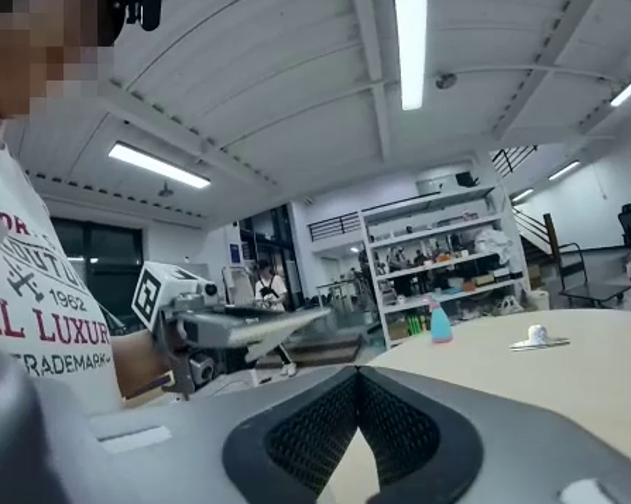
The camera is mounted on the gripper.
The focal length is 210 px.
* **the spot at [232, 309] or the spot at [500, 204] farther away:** The spot at [500, 204]
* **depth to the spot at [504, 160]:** 4.04 m
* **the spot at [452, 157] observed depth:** 2.67 m
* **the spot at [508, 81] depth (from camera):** 1.35 m
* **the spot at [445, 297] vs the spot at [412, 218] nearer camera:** The spot at [445, 297]
